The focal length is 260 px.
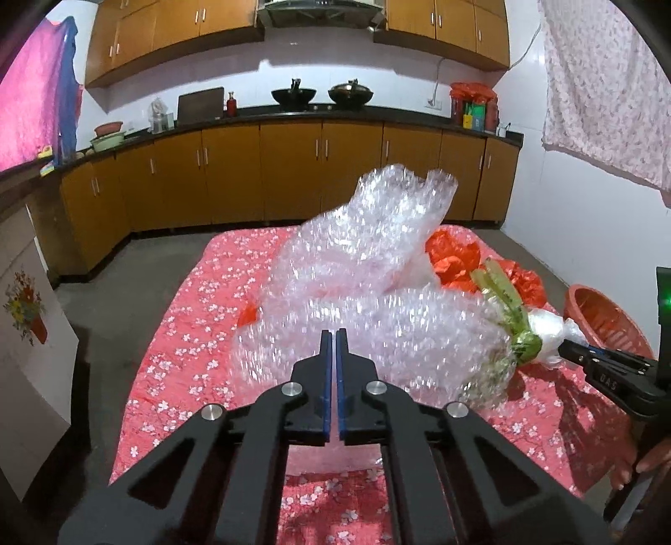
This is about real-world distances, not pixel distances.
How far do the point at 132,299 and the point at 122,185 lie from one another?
3.237 ft

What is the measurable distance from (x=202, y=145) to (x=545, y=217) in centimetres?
237.4

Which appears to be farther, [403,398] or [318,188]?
[318,188]

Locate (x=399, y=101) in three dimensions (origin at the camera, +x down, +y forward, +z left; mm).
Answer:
(-1426, 1782, -535)

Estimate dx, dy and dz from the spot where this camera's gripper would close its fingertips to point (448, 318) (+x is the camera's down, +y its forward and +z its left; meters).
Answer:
(-0.009, 0.002, -0.062)

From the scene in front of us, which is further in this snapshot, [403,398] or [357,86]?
[357,86]

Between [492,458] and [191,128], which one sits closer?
[492,458]

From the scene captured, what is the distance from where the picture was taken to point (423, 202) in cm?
16.7

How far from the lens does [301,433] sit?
6.0 centimetres

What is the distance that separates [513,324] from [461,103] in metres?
2.28

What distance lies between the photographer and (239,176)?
1495mm

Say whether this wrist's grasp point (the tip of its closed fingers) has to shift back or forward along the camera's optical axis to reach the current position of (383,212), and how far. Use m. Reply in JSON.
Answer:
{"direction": "forward", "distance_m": 0.045}

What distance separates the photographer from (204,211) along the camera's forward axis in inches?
62.34

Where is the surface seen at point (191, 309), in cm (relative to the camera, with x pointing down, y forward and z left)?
(4.8, 29.0, 18.3)

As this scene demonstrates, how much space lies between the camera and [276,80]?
159.6 centimetres

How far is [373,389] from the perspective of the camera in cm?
7.4

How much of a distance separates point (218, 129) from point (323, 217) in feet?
5.17

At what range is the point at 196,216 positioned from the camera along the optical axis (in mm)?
1595

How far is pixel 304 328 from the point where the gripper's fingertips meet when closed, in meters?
0.02

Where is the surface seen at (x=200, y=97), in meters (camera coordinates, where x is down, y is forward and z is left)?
(-1.422, 1.533, 1.099)

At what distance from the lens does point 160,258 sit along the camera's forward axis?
1.41m

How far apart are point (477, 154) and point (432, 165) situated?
39.2 centimetres

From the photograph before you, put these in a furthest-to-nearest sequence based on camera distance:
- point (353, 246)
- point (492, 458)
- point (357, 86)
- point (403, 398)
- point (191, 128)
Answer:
1. point (357, 86)
2. point (191, 128)
3. point (353, 246)
4. point (403, 398)
5. point (492, 458)

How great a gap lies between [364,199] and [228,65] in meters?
2.24

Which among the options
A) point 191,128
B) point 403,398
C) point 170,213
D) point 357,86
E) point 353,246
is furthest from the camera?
point 170,213

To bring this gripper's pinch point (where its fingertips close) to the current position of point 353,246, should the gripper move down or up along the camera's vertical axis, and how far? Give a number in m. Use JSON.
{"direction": "up", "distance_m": 0.051}

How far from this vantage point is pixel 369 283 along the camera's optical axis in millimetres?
158
